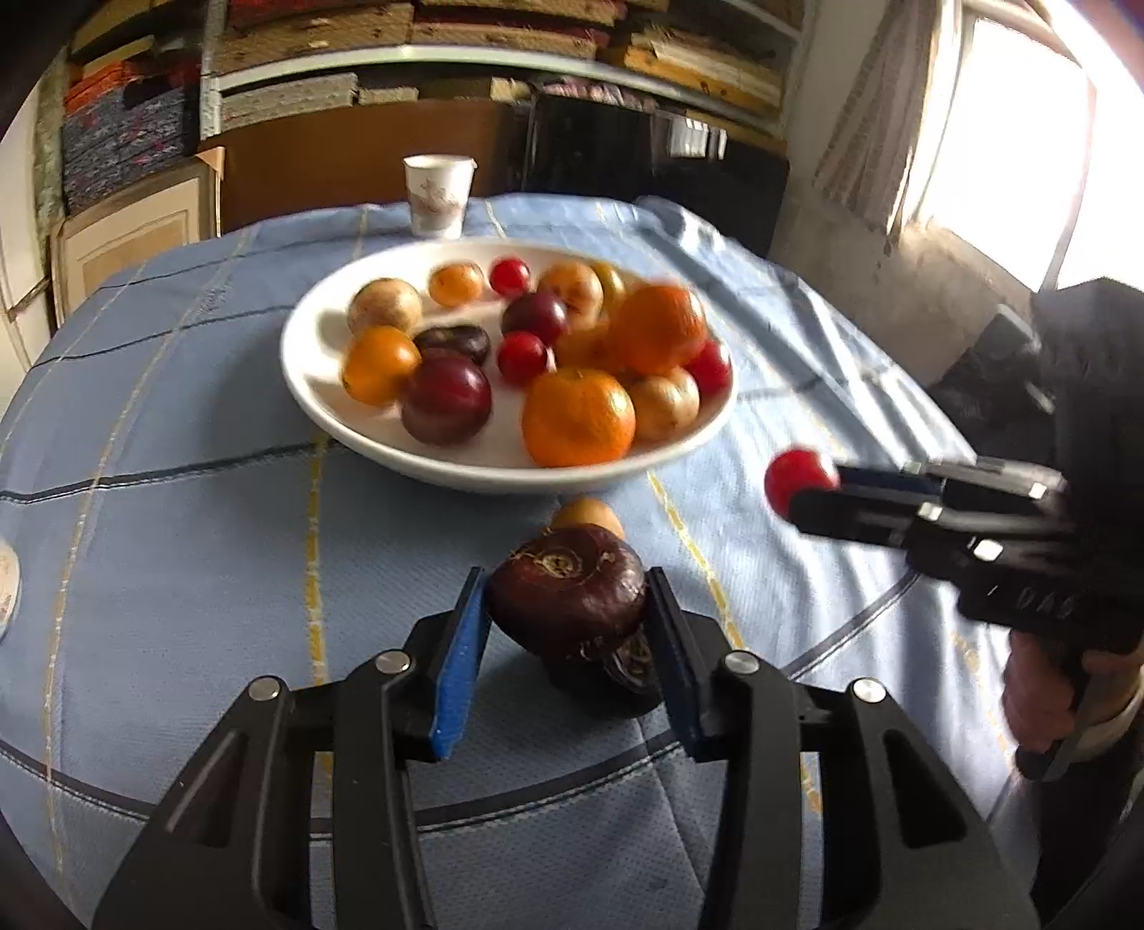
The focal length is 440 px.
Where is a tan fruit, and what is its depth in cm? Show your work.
Position in the image: (581, 511)
Opposite edges: (557, 511), (618, 520)
Size in the image = sqrt((618 - 557)^2 + (520 - 511)^2) = 62 px
Actual size ≈ 2.4 cm
Depth = focal length * actual size / size in the image = 440 * 2.4 / 62 = 17.0 cm
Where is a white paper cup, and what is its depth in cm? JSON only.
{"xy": [438, 182], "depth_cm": 35.3}
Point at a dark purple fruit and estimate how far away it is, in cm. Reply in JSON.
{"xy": [565, 595], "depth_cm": 10.9}
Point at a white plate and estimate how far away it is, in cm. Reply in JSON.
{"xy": [319, 350], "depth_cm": 21.1}
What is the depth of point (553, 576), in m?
0.113
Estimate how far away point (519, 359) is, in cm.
22.1
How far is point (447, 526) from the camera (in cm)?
17.6
